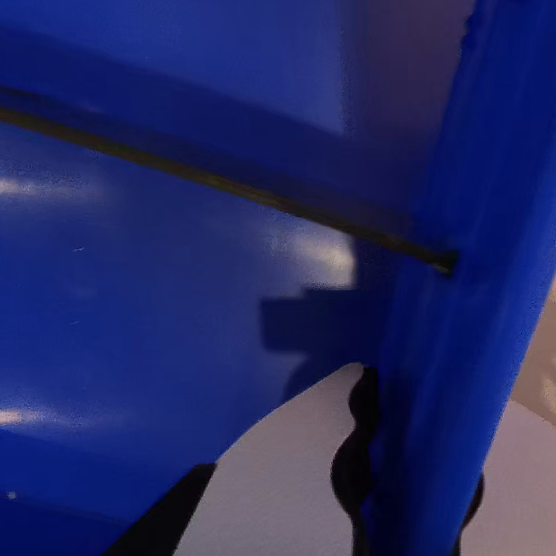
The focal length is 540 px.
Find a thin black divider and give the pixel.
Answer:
(117, 144)

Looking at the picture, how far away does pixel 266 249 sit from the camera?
0.172m

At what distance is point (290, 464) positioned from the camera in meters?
0.090

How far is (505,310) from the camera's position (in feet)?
0.218

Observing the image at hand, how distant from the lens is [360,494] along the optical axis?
9.7cm

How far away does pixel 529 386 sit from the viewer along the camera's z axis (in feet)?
0.515

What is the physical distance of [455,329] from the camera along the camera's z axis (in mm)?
84
